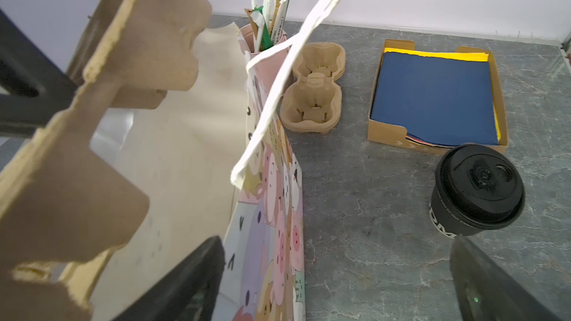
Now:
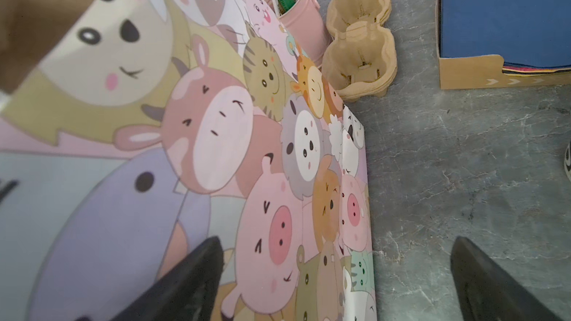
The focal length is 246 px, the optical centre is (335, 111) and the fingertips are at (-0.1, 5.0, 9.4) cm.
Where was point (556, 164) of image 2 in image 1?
[425, 205]
